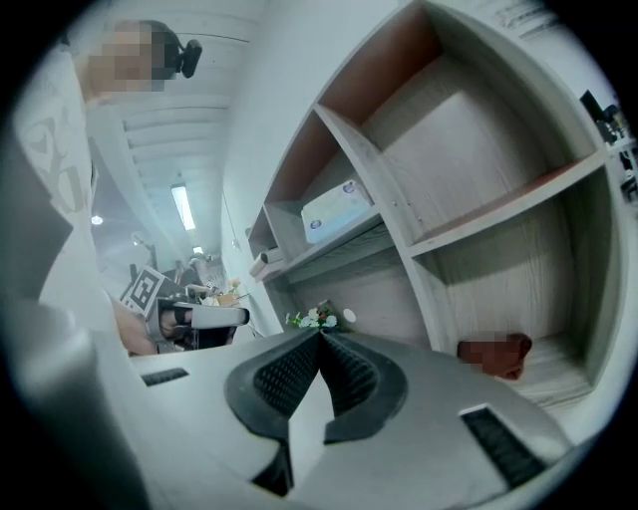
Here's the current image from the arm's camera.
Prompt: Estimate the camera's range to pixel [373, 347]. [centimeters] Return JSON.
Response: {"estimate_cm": 7.0}

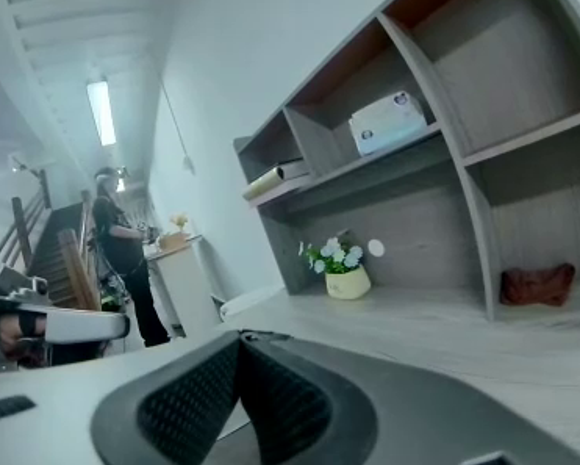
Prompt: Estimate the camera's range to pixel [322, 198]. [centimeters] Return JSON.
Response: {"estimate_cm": 74.7}

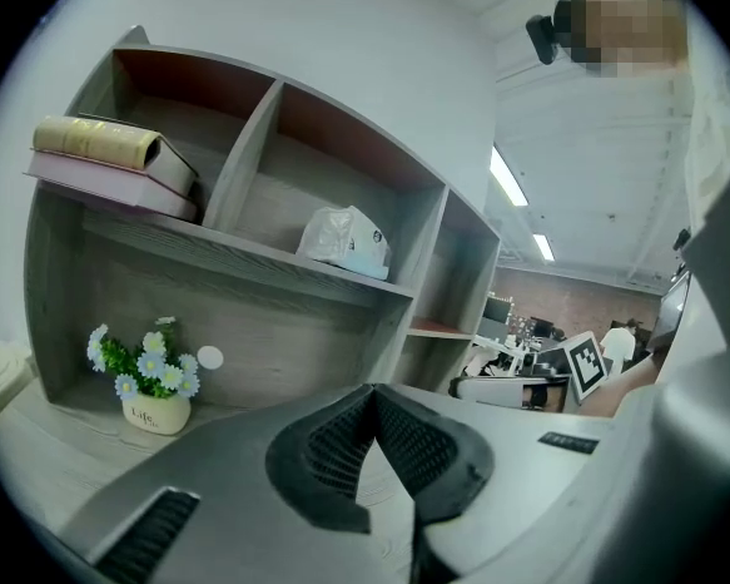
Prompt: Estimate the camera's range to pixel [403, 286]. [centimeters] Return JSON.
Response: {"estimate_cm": 34.0}

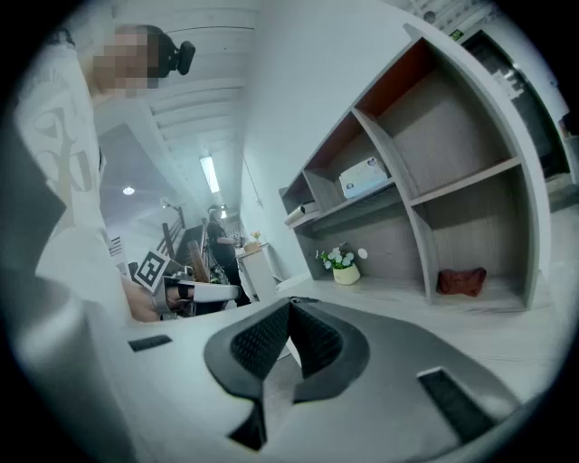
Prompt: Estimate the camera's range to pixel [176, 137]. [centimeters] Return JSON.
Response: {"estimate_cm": 143.0}

